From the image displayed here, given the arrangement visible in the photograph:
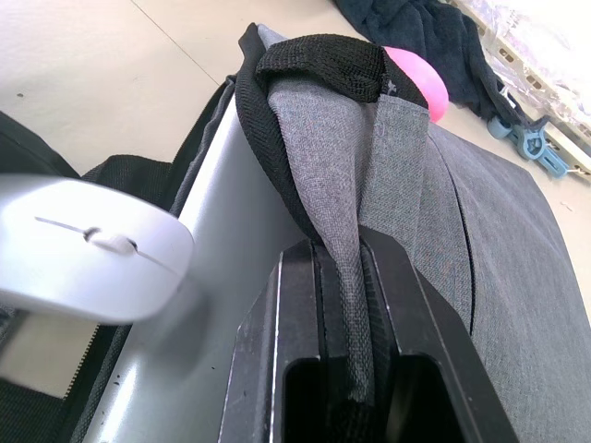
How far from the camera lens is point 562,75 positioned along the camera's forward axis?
0.43 meters

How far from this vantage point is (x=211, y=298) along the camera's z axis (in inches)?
3.82

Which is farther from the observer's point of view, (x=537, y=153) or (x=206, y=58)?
(x=537, y=153)

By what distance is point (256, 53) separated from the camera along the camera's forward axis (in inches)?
4.72

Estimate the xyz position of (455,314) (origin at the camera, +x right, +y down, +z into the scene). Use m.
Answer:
(0.029, 0.017, 0.063)

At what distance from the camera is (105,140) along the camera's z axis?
217 millimetres

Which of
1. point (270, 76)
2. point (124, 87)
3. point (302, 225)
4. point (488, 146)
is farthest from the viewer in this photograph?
point (488, 146)

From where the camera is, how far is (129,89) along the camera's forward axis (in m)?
0.24

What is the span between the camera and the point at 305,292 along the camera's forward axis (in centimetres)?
6.5

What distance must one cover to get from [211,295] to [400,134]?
75 mm

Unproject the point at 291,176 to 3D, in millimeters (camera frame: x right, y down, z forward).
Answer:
(0, -11, 94)

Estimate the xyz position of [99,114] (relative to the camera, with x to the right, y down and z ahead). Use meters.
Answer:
(-0.121, -0.065, 0.225)

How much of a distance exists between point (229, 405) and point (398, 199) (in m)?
0.07

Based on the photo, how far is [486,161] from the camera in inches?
10.14

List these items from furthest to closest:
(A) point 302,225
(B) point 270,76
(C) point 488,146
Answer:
(C) point 488,146 > (B) point 270,76 > (A) point 302,225

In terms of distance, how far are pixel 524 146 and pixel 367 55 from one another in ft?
1.13

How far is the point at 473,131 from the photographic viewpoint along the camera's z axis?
383 millimetres

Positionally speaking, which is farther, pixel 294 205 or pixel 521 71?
pixel 521 71

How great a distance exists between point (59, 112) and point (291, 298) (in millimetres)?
221

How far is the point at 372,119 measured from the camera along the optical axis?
11.8 cm

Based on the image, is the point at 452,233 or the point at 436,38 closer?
the point at 452,233

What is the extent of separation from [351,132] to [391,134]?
0.01 m

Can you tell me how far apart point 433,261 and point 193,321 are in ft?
0.24
